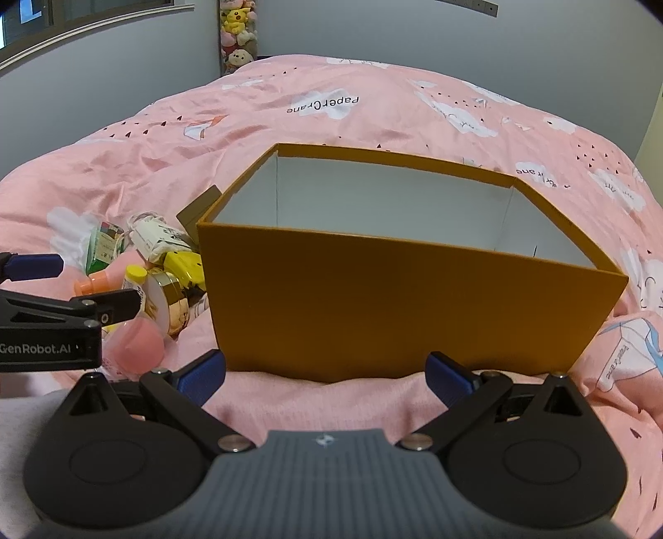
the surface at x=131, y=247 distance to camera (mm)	339
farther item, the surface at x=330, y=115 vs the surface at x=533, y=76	surface at x=533, y=76
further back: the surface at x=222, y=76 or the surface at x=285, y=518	surface at x=222, y=76
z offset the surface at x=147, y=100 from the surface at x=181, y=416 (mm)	1269
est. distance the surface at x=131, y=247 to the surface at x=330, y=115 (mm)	493
